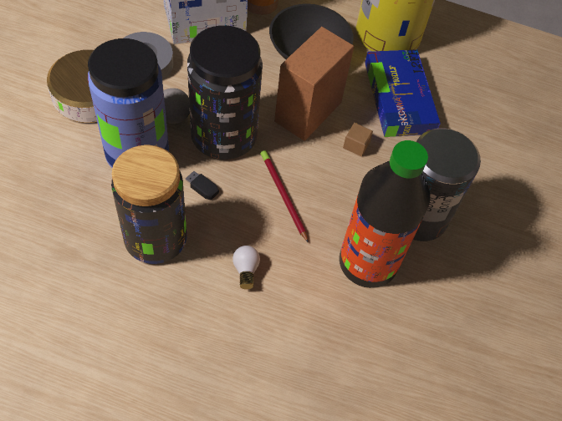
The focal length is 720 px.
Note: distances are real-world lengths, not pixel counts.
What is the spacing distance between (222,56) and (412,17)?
0.270 m

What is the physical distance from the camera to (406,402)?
682 mm

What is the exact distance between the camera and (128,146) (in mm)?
737

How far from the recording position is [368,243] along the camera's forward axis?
0.670 meters

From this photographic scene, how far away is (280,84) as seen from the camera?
0.786 metres

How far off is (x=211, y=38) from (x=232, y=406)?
0.355m

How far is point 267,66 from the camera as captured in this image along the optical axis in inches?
34.98

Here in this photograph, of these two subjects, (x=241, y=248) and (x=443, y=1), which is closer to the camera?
(x=241, y=248)

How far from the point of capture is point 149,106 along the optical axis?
698 millimetres

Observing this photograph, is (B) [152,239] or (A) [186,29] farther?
(A) [186,29]

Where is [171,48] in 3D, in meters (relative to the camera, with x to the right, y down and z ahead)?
(-0.131, -0.194, 0.866)

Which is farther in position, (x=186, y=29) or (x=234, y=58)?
(x=186, y=29)

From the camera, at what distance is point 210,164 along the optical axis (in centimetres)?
80.6

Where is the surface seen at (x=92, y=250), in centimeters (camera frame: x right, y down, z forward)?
(-19.1, 4.0, 74.1)

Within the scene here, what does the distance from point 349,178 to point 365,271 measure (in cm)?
13.8

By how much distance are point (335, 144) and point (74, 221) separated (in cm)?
30.1

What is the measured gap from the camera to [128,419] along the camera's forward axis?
656 millimetres
